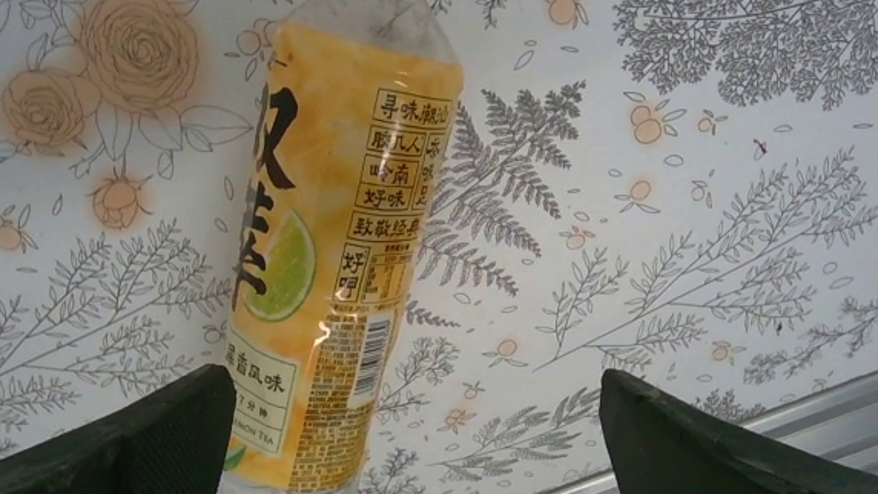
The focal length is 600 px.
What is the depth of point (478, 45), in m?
0.22
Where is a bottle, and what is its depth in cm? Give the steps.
Position in the image: (332, 243)
Opposite edges: (248, 211), (420, 241)
Size in pixels = sqrt((420 - 248)**2 + (241 - 211)**2) = 175 px
Physical size ~ 5.6 cm
Depth = focal length * physical size / size in pixels = 600 * 5.6 / 175 = 19.2 cm
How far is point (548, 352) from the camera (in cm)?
27.9
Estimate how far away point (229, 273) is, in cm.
24.7
